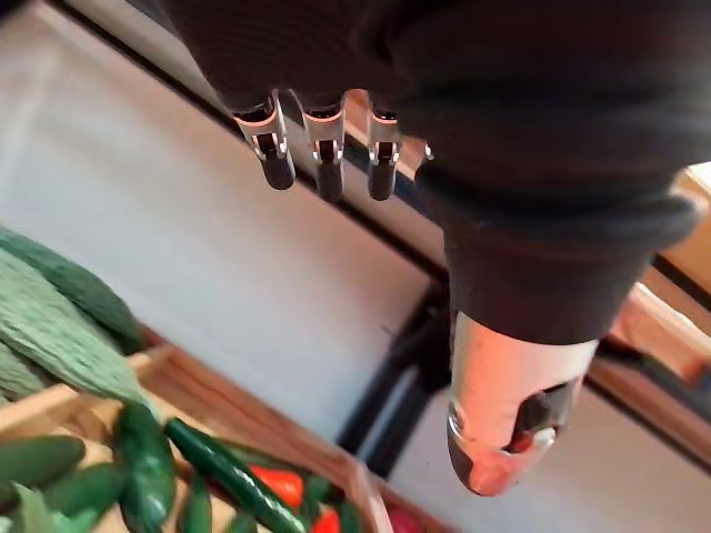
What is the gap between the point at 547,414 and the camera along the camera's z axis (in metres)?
0.09

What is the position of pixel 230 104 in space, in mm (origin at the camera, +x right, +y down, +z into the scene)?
(-40, -52, 101)

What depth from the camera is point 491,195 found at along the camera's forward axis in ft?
0.20

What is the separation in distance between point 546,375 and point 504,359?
0.035 ft

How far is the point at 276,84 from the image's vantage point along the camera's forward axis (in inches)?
3.16

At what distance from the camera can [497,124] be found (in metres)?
0.05

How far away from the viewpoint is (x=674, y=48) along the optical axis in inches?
1.54

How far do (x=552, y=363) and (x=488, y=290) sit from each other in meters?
0.03

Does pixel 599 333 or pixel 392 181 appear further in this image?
pixel 392 181

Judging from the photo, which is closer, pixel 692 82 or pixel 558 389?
pixel 692 82

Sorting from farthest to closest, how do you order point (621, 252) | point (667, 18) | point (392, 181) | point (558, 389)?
1. point (392, 181)
2. point (558, 389)
3. point (621, 252)
4. point (667, 18)

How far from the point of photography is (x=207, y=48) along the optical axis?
75 mm

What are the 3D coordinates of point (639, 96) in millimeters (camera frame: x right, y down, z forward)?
(35, -23, 42)

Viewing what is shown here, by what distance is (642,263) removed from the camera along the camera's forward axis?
63mm

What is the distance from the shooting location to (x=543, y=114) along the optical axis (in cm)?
4.7

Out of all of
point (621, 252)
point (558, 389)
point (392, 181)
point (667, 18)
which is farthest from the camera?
point (392, 181)

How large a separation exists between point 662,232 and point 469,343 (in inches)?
1.81

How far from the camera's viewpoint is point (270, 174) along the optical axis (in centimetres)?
18.2

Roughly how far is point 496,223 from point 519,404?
0.180ft

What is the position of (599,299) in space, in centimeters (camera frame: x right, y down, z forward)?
(4.6, 0.4, 6.7)

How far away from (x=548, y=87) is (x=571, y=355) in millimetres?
59

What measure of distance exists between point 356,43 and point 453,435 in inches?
4.38

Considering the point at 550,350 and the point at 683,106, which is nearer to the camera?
the point at 683,106
